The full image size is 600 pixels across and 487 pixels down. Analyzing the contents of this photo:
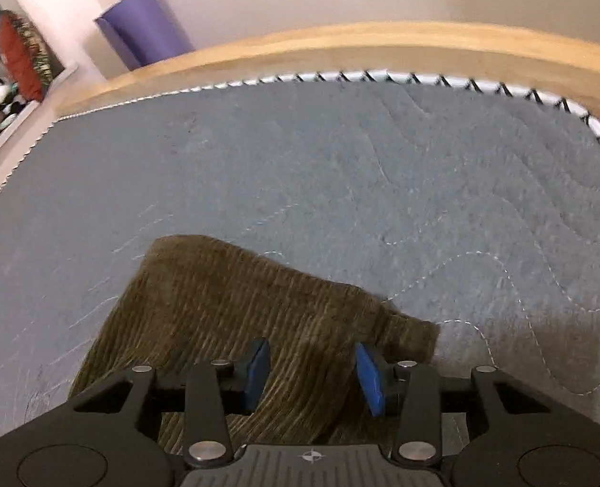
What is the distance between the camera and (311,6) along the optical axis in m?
0.721

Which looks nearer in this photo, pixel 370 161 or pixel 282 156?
pixel 370 161

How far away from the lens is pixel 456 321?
0.195m

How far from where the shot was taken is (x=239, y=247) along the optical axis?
295mm

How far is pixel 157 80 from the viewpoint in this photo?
1.971 ft

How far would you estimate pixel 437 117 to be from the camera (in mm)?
301

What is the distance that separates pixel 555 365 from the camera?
15.6cm

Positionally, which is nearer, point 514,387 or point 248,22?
point 514,387

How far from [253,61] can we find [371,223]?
0.335 metres

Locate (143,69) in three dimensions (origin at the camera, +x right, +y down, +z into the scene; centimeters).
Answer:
(-36.3, -40.6, 69.5)

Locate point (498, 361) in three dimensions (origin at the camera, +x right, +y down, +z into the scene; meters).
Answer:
(0.113, 0.066, 0.172)

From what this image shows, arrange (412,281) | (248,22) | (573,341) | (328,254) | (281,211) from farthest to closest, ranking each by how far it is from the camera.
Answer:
(248,22), (281,211), (328,254), (412,281), (573,341)

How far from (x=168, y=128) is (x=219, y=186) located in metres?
0.225

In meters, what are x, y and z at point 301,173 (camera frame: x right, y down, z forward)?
(0.001, -0.064, 0.320)

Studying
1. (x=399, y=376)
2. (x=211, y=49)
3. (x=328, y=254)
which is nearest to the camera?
(x=399, y=376)

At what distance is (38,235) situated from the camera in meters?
0.510

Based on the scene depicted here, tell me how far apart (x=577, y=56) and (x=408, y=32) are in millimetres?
191

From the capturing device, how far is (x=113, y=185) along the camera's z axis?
47.2cm

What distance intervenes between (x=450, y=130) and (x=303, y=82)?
0.216 meters

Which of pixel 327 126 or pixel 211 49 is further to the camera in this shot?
pixel 211 49

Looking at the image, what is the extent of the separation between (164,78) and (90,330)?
484 millimetres

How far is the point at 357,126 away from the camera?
1.093 ft

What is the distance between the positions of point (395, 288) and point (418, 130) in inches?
6.24
